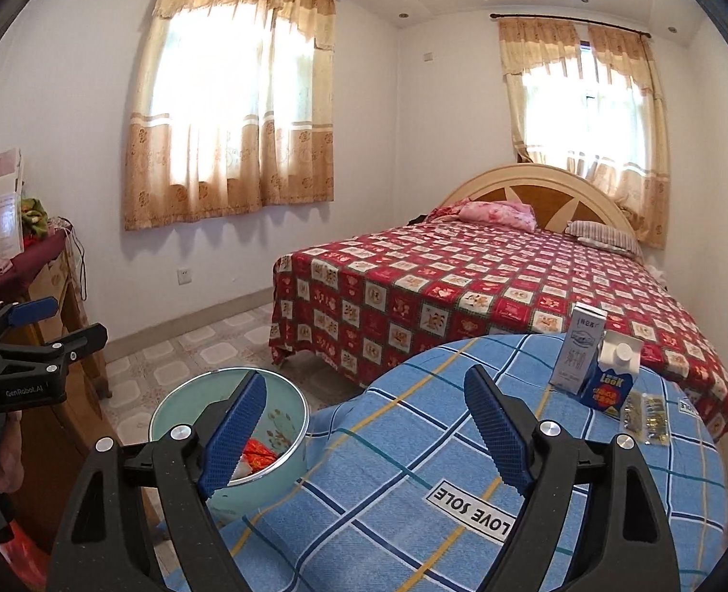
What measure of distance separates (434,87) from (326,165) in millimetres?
1490

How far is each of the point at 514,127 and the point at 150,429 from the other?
112.60 inches

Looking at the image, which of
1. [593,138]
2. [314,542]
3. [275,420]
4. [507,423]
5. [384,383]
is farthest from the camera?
[593,138]

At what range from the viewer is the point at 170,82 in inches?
40.84

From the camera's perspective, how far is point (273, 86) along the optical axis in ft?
4.878

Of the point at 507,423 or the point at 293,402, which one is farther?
the point at 293,402

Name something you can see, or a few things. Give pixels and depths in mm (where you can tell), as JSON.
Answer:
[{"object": "blue carton", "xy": [608, 379], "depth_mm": 297}, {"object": "white carton", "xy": [582, 350], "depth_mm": 334}, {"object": "clear packet", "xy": [647, 415]}, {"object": "bin", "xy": [289, 451], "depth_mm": 280}]

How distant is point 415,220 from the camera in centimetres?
269.2

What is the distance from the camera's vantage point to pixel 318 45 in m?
1.636

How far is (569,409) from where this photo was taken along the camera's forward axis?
310 millimetres

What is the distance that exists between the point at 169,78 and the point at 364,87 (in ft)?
5.781

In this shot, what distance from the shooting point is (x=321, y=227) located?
2333 millimetres

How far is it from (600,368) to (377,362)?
0.724m

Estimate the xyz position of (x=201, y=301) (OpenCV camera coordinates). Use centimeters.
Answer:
(-103.4, 3.4, 168.3)

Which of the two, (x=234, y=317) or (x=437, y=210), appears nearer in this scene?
(x=234, y=317)

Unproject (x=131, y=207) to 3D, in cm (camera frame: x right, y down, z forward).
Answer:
(-118.1, -44.4, 111.2)

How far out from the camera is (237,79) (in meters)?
1.328

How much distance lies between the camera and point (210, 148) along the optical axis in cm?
136.9
